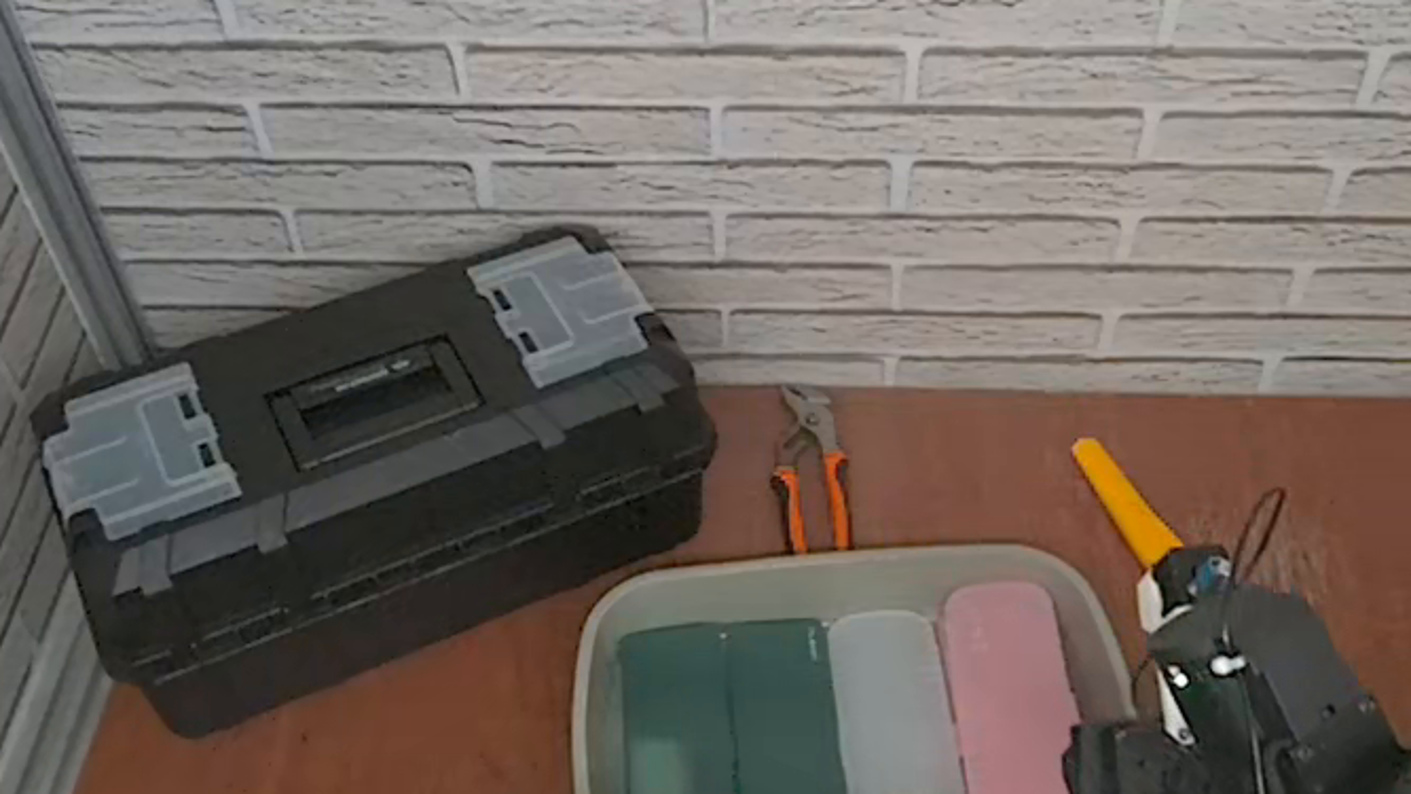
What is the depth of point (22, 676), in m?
1.10
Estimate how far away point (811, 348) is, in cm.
123.2
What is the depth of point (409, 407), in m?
0.99
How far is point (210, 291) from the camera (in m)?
1.19
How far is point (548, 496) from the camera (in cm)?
100.6
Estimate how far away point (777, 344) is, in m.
1.23
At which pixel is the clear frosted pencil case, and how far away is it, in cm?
(898, 786), 99.9 cm
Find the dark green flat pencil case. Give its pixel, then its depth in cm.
(790, 792), 97.9 cm
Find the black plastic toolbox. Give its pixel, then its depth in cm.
(271, 524), 93.0 cm
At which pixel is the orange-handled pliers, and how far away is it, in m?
(811, 441), 1.199 m
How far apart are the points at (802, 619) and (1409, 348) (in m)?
0.56
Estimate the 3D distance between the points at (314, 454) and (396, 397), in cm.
7.0
